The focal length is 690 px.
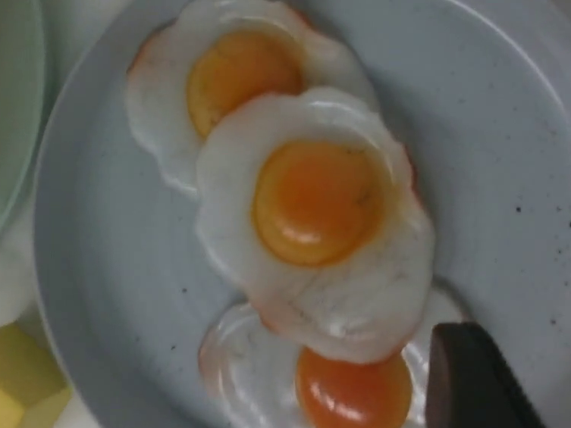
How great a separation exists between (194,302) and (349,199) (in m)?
0.070

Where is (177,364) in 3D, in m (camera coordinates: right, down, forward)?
(-0.038, 0.053, 0.242)

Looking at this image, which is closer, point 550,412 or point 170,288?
point 550,412

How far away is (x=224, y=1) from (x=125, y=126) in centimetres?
5.6

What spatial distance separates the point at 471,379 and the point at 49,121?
0.182 metres

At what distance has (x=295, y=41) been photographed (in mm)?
225

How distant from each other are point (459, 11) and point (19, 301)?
18.8cm

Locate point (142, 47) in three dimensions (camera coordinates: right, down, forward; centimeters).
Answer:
(-4.9, -5.7, 23.3)

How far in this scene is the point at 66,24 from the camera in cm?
25.5

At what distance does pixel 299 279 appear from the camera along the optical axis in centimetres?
21.5

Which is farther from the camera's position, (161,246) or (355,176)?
(161,246)

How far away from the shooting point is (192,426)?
0.783ft

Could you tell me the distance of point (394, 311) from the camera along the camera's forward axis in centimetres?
21.0

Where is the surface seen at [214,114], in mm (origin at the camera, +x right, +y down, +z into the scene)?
(-23, -33, 227)

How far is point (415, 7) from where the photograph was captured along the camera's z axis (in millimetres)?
223

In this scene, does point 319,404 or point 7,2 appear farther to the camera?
point 7,2

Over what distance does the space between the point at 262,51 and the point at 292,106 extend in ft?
0.073

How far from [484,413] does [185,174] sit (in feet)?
0.542

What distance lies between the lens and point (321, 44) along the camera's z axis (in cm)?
22.4

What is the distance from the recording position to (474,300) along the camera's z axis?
8.68 inches

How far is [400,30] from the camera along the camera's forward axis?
225 millimetres
